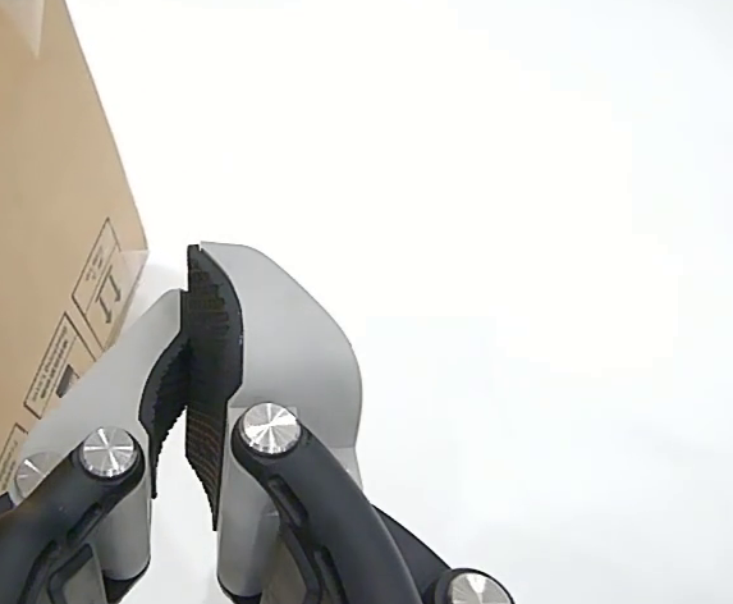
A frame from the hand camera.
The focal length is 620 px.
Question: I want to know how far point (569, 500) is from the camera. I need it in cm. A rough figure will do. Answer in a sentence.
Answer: The estimated depth of point (569, 500) from the camera is 24 centimeters.

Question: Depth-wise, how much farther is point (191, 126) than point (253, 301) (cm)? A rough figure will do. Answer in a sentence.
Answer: Compared with point (253, 301), point (191, 126) is farther from the lens by 22 centimeters.

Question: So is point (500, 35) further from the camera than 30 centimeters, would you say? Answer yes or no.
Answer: Yes

